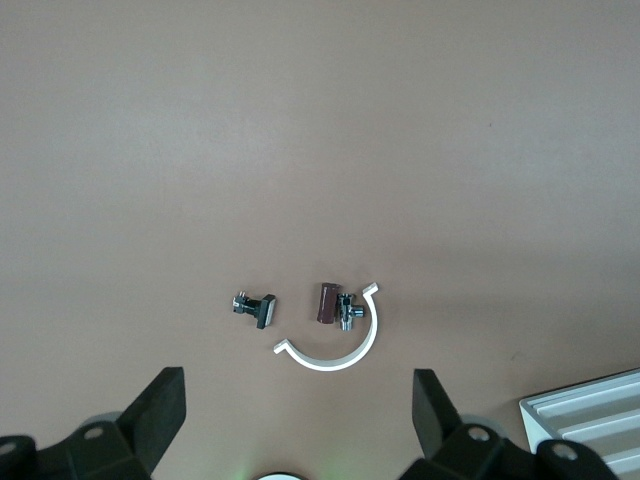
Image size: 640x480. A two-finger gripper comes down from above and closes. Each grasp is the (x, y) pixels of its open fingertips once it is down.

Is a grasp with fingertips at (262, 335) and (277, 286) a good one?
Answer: Yes

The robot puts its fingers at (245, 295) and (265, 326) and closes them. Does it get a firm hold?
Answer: No

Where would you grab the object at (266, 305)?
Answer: [[254, 329], [255, 293]]

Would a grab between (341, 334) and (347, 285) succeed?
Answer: Yes

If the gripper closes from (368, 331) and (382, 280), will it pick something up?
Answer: No

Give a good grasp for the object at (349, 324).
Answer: [[338, 331], [340, 279]]

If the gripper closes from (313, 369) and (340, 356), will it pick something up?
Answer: No

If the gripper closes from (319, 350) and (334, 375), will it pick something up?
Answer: Yes

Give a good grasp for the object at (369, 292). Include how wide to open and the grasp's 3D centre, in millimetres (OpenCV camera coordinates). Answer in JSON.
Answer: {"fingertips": [[347, 338], [365, 365]], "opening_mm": 56, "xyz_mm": [56, 181, 649]}

